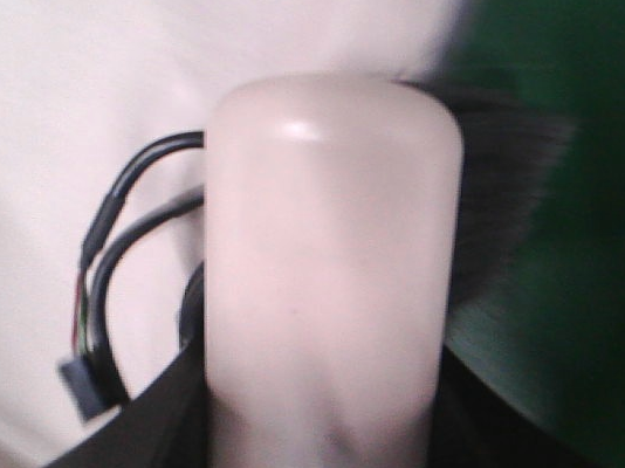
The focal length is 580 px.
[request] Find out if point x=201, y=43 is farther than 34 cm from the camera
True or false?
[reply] False.
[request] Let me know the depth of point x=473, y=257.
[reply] 14.3 cm.
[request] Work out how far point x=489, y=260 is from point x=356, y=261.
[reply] 6.5 cm.
